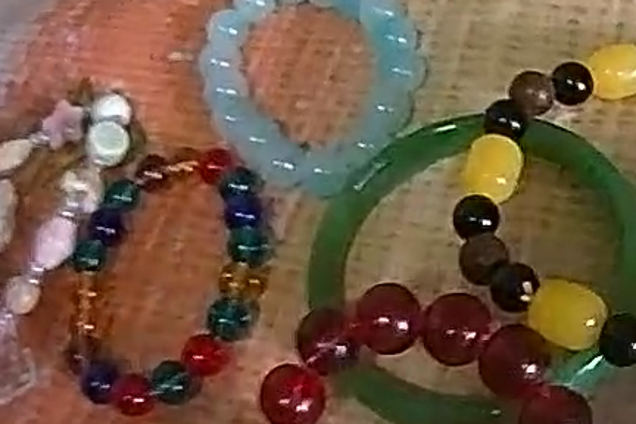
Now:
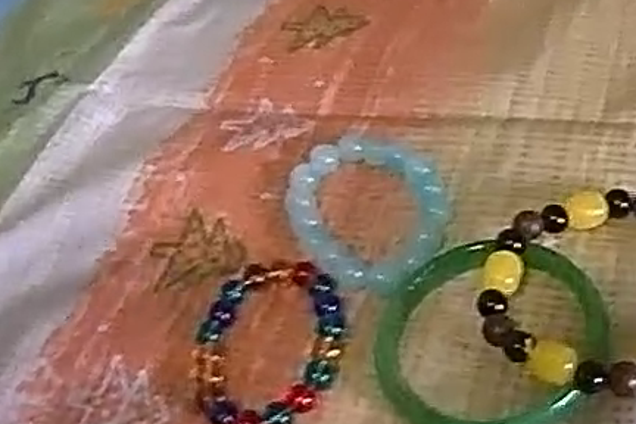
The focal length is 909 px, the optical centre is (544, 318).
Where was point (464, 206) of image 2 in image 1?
[442, 64]
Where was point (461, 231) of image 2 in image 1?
[437, 101]
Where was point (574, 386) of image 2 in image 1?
[600, 351]
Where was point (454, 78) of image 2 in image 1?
out of view
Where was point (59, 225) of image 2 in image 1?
out of view
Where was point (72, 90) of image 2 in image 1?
out of view
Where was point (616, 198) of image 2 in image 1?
out of view
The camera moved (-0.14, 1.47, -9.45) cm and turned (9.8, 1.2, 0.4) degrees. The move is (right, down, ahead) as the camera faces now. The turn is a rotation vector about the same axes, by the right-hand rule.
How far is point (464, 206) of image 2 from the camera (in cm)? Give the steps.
Match in image 1: (442, 64)
Lens distortion: too large to triangulate
Depth by eye ≈ 31.6 cm
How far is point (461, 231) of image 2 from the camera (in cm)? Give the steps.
Match in image 1: (437, 101)
Lens distortion: small
Without the rotation = (437, 101) rotated by (-9.8, -1.2, -0.4) degrees = (420, 261)
Shift in x = 420 - 461 = -41 px
Pixels from centre = 420 - 544 = -124 px
Depth = (focal length * move right - pixels from centre * move ahead) / shift = (909 * (-0.14) - (-124) * (-9.45)) / (-41) = (-127.26 - 1171.8) / (-41) = -1299.06 / (-41) = 31.7 cm
